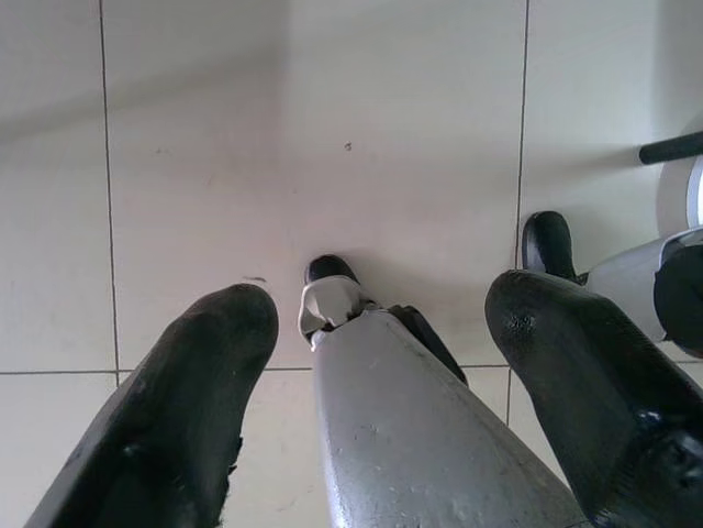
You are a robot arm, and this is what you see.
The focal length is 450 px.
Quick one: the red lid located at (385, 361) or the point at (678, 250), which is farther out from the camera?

no red lid visible

The point at (679, 263) closer than 0.5 m to the lens? (Y/N)

Y

Report the depth value at the tiled floor located at (199, 165). Answer in meters.

0.647

Measure the straight-line distance from the point at (87, 43) to the point at (542, 420). Answer in meters.

0.760

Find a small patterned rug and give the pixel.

not found

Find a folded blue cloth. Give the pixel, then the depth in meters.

no folded blue cloth in this image

